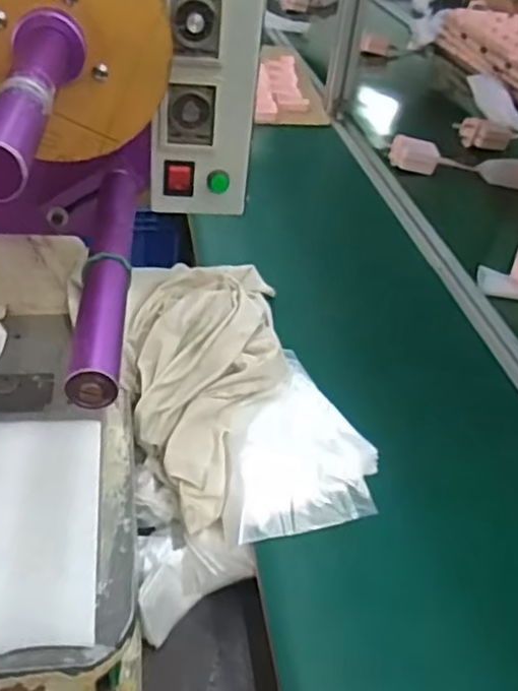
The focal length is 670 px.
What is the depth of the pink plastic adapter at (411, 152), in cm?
113.3
